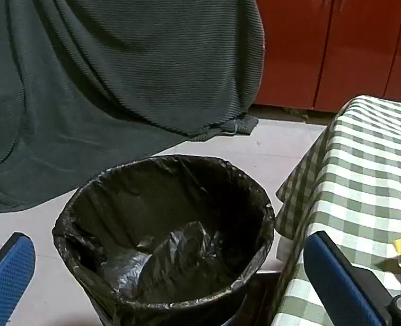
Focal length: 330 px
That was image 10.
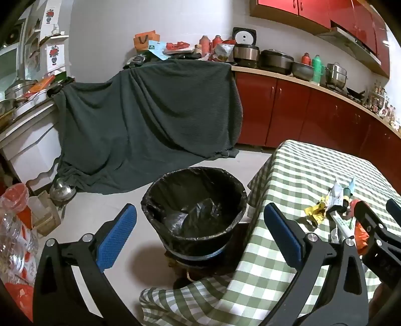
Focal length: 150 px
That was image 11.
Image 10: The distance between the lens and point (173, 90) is 132.0 centimetres.
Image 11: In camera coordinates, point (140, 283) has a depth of 52.2 centimetres.
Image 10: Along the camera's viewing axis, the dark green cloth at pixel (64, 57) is 124.7 centimetres out.
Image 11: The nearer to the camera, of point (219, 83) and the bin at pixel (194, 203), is the bin at pixel (194, 203).
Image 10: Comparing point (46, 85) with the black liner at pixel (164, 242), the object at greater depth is point (46, 85).
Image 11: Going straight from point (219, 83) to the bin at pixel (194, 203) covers 102.4 centimetres.
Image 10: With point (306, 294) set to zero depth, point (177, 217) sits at 22.7 centimetres.
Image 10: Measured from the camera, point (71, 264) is 27.4 centimetres away.
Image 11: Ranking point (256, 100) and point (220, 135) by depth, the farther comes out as point (220, 135).
